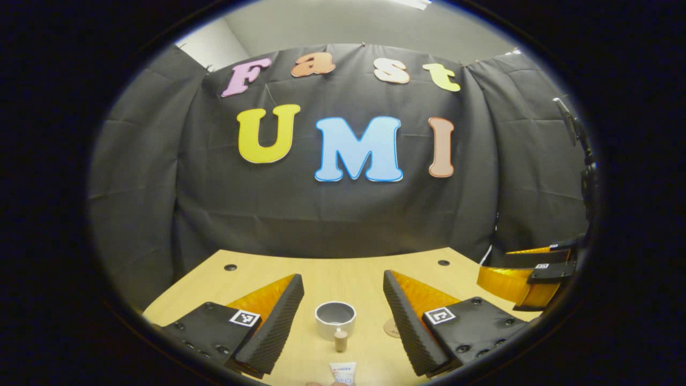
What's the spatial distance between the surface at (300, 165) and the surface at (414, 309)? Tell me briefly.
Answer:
I get 62.0 cm.
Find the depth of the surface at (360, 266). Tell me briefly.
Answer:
I'd say 60.3 cm.
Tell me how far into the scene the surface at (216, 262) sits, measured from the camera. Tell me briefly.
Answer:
I'd estimate 48.7 cm.
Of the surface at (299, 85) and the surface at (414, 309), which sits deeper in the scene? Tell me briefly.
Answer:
The surface at (299, 85).
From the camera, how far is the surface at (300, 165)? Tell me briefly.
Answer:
Roughly 62.1 cm.
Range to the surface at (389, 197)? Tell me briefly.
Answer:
Maybe 64.2 cm.
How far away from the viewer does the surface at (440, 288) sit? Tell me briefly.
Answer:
41.4 cm from the camera.
